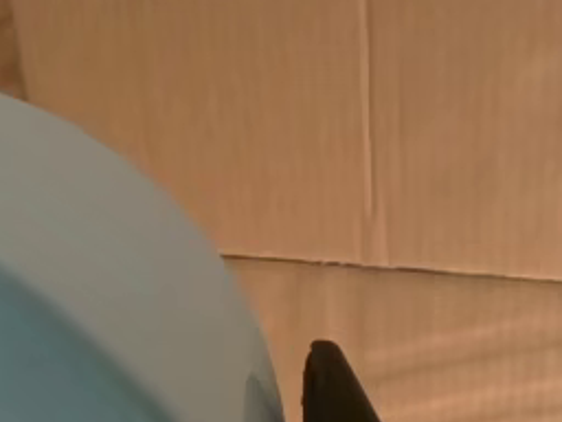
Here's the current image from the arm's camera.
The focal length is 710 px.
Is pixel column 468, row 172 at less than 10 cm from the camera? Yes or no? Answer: no
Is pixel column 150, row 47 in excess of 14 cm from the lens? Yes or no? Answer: yes
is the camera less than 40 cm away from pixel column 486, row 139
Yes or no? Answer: yes
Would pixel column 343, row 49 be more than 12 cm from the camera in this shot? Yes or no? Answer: yes
